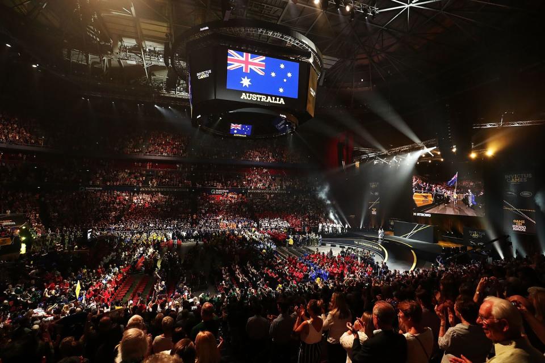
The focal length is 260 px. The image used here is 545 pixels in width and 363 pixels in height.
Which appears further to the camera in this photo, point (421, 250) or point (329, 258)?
point (421, 250)

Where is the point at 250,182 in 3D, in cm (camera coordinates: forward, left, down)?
(3152, 273, 10)

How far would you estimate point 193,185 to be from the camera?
2923 centimetres

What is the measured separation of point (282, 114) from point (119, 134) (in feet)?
88.3

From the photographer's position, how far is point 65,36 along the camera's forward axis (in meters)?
15.6

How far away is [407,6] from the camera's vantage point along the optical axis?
1034 centimetres

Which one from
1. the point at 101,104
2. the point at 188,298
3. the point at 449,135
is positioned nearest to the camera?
the point at 188,298

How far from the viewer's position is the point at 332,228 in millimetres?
25406

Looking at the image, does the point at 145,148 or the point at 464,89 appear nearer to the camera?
the point at 464,89

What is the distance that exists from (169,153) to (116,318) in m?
27.5

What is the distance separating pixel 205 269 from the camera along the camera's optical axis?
1563cm

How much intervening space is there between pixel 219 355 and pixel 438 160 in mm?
23586

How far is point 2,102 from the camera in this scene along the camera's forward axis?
22.0m

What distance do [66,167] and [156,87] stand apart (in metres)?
12.4

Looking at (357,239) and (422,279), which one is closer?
(422,279)

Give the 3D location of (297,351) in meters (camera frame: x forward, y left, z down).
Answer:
(4.07, -0.40, 2.68)

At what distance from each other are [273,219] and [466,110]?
62.3 feet

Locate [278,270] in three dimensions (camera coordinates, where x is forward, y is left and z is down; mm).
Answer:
(13422, -310, 4613)

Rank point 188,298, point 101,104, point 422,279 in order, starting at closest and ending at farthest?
point 422,279
point 188,298
point 101,104

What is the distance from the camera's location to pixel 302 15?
12.3 metres

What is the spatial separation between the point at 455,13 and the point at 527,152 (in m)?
8.89

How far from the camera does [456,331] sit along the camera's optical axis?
2830 millimetres

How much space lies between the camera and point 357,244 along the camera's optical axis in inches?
855
